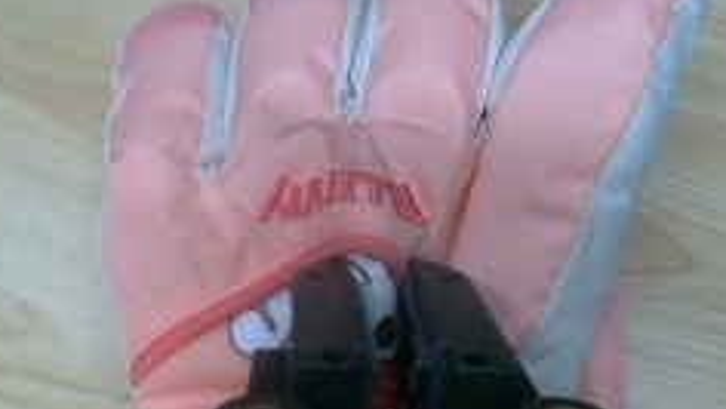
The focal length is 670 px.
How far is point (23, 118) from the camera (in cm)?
16.4
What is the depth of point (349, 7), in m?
0.128
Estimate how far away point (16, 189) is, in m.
0.156
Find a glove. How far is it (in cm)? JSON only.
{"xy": [367, 130], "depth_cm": 11.2}
